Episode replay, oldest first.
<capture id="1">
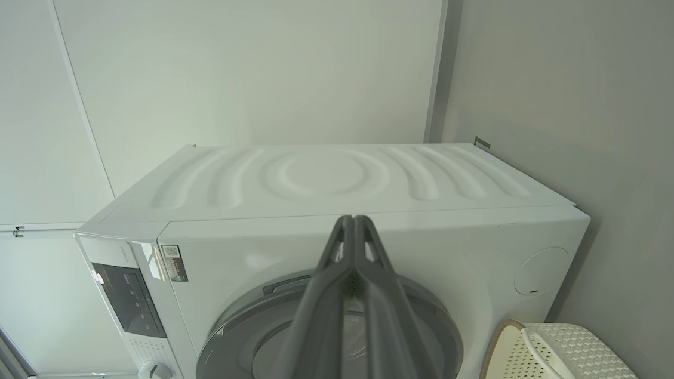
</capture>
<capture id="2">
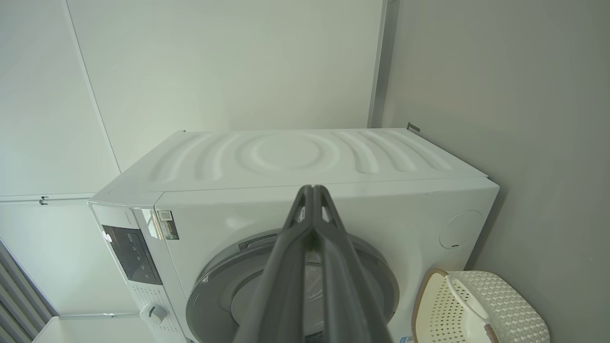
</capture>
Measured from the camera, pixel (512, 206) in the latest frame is 19.2 inches away.
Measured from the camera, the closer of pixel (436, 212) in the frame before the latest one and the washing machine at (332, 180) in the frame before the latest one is pixel (436, 212) in the frame before the latest one.
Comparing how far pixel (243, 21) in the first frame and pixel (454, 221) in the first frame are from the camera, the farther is pixel (243, 21) in the first frame.
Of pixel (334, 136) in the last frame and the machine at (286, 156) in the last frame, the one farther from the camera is pixel (334, 136) in the last frame.
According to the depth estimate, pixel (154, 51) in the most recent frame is 31.7 inches from the camera.
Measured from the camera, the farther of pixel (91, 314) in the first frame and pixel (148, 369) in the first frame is pixel (91, 314) in the first frame.
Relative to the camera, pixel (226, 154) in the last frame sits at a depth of 24.2 inches.
